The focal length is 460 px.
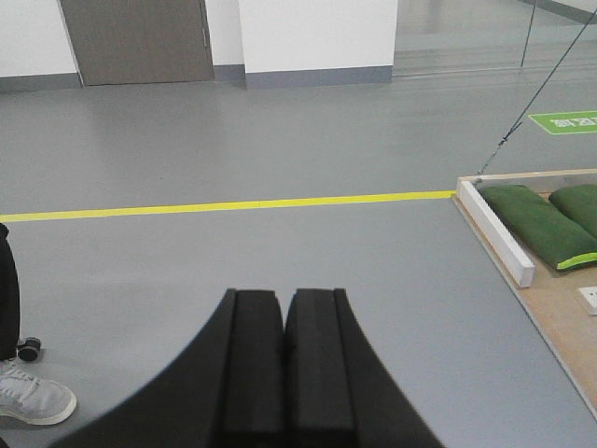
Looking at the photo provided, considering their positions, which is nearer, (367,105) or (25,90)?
(367,105)

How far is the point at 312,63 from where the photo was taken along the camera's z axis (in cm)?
297.8

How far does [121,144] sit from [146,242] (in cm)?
95.8

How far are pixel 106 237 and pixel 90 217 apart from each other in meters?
0.181

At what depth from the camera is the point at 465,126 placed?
237.5 centimetres

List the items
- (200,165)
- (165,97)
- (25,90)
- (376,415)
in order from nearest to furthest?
(376,415) → (200,165) → (165,97) → (25,90)

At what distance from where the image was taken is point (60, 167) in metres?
2.226

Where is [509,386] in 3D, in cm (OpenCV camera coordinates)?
(52.6, 43.6, 108.8)

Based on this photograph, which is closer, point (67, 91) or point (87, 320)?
point (87, 320)

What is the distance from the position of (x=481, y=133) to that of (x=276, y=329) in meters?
2.410

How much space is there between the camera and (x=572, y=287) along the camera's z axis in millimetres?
1328

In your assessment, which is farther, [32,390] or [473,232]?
[473,232]

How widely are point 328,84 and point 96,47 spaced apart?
160.2 centimetres

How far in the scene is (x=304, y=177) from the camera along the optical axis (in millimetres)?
2010

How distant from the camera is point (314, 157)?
7.131 feet

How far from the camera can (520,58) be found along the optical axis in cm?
313.3

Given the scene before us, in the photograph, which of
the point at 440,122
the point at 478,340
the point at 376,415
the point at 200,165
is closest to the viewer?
the point at 376,415

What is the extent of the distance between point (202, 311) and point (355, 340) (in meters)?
1.304

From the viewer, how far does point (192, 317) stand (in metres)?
1.335

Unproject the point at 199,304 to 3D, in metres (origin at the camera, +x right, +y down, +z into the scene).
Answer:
(-0.264, 0.308, 1.379)

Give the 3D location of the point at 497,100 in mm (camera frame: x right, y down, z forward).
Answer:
(1215, -589, 2657)

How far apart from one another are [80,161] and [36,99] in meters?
1.187

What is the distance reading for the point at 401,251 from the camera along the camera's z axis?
1533 mm
